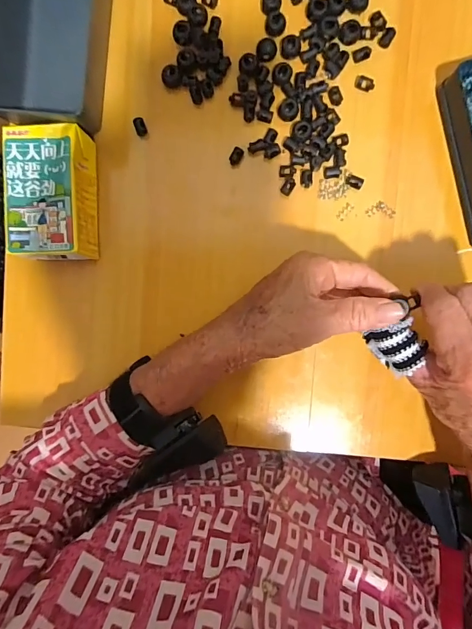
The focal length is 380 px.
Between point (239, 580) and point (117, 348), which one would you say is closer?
point (239, 580)

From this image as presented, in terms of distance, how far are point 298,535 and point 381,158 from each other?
1.036 ft

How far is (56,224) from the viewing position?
311 mm

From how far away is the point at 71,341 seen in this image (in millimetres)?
355

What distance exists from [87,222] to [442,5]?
35.9 cm

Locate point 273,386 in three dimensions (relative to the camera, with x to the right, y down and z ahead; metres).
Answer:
(0.034, 0.068, 0.349)

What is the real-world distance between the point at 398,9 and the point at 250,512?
44.0 centimetres

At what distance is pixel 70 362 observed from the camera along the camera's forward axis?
1.162 ft

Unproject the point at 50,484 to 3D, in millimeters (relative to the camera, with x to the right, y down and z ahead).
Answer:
(-140, 129, 278)

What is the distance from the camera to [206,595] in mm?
213

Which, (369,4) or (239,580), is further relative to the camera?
(369,4)

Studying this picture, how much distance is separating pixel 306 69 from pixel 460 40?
13.3 cm

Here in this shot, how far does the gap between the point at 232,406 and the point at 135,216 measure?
19.7 cm

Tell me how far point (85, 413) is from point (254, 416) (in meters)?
0.149

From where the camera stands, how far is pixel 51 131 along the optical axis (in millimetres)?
319

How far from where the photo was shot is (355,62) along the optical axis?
1.109ft

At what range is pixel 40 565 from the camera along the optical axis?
231 mm

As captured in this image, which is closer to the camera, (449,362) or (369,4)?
(449,362)

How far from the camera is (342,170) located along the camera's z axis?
339mm

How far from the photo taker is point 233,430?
0.349 metres

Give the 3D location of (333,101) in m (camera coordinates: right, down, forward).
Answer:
(0.085, -0.186, 0.338)
